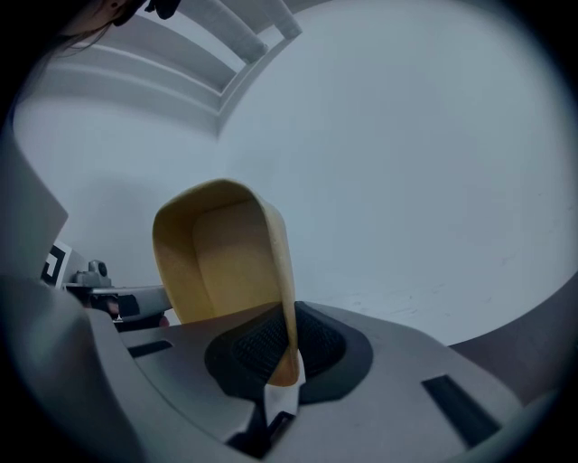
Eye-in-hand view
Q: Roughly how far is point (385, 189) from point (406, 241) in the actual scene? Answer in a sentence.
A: The distance of point (385, 189) from point (406, 241) is about 11.8 centimetres.
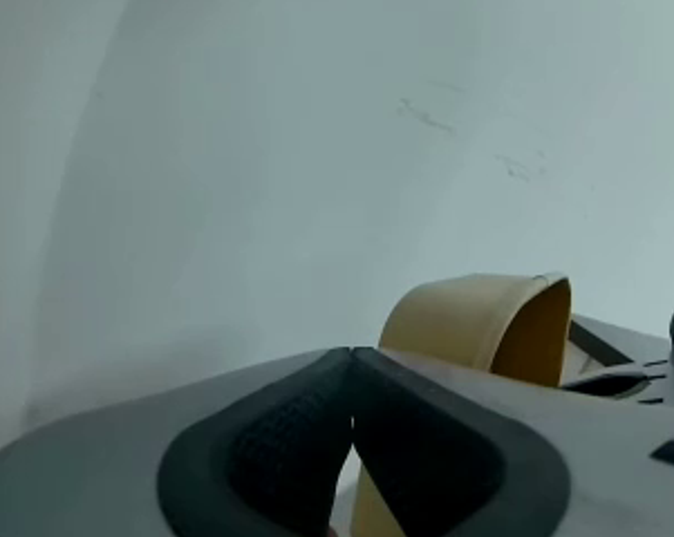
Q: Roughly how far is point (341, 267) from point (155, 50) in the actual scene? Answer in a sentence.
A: The distance of point (341, 267) from point (155, 50) is about 25.0 centimetres.
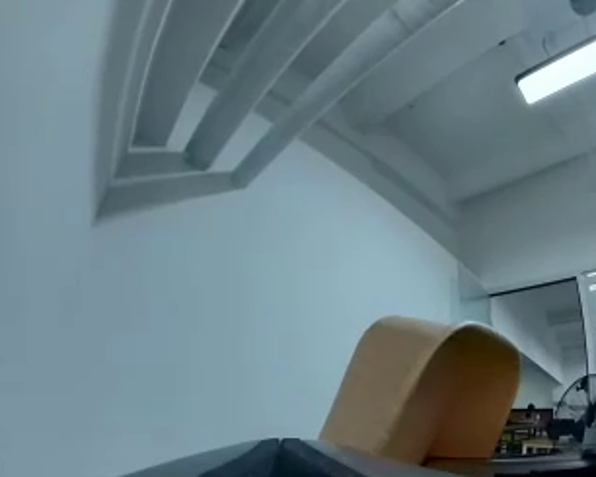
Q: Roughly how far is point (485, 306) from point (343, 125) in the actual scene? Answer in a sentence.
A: The distance of point (485, 306) from point (343, 125) is about 241.2 centimetres.
